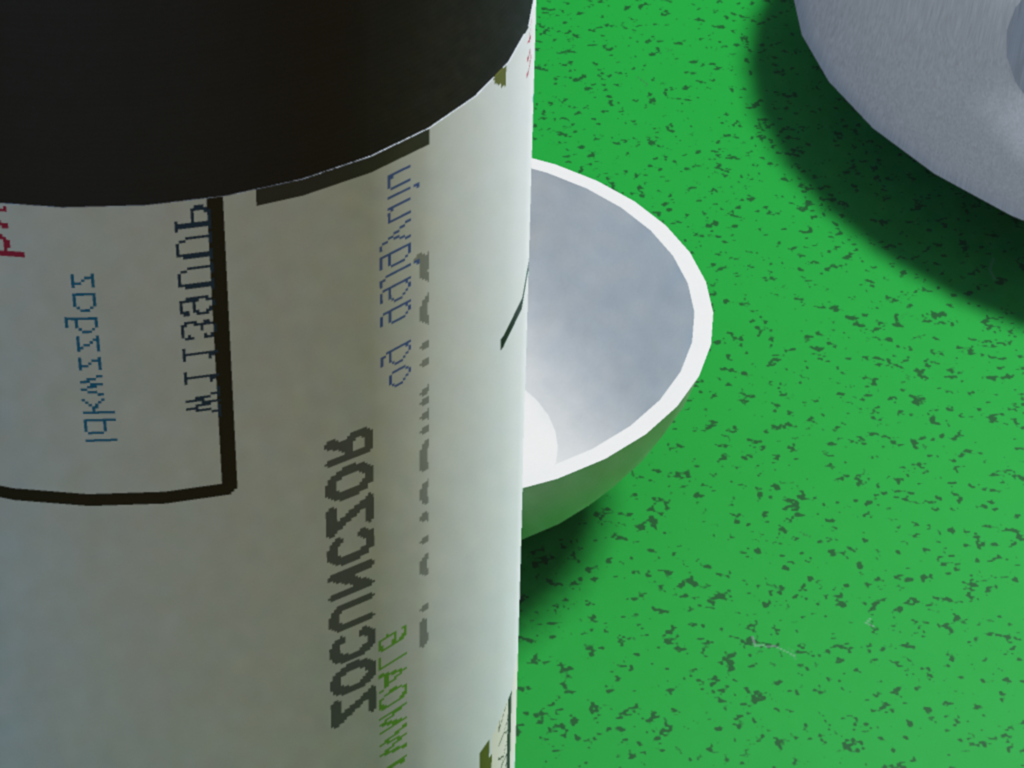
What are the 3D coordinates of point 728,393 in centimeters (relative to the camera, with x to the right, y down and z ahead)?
(3.9, 0.2, 49.9)

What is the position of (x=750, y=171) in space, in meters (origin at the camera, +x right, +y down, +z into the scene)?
(0.048, -0.043, 0.559)

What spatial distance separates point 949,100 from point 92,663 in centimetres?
30.9

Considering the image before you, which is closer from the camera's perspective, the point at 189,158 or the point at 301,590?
the point at 189,158

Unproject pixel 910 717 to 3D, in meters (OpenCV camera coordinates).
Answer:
(0.062, 0.052, 0.433)

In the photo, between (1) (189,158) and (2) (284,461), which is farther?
(2) (284,461)

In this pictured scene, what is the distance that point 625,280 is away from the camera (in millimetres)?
486

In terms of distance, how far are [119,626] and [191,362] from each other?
35 millimetres

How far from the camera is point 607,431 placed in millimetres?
473

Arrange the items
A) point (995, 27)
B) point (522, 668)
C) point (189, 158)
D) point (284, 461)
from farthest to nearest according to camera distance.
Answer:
1. point (995, 27)
2. point (522, 668)
3. point (284, 461)
4. point (189, 158)

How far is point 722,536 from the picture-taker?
46.7 cm

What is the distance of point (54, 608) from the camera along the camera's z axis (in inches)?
11.46

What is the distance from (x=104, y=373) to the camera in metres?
0.273

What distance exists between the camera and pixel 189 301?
0.269 metres

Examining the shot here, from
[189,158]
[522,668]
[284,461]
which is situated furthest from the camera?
[522,668]

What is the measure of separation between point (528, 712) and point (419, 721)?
0.372 feet

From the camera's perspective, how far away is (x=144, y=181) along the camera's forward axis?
0.853ft

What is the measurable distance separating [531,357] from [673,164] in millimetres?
82

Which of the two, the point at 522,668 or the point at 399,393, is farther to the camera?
the point at 522,668

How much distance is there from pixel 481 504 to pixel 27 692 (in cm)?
5.4

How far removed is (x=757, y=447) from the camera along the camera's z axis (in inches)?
19.17

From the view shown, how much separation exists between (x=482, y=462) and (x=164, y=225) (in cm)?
6.0

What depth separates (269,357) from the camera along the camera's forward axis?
27.6cm
